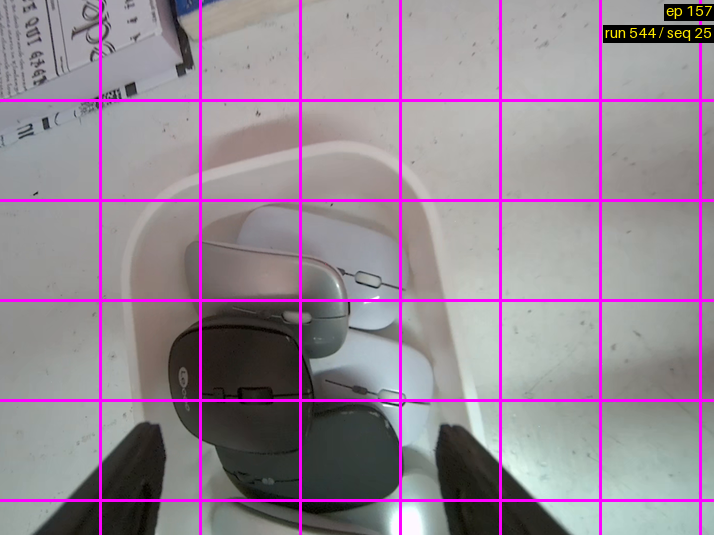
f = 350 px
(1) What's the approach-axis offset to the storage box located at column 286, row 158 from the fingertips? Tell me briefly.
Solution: About 0.113 m.
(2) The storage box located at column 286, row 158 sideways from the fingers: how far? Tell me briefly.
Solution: Estimate: 0.013 m to the left.
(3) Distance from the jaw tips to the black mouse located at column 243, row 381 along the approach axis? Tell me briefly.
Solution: 0.056 m more.
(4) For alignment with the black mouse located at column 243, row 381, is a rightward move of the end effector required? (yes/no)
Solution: No.
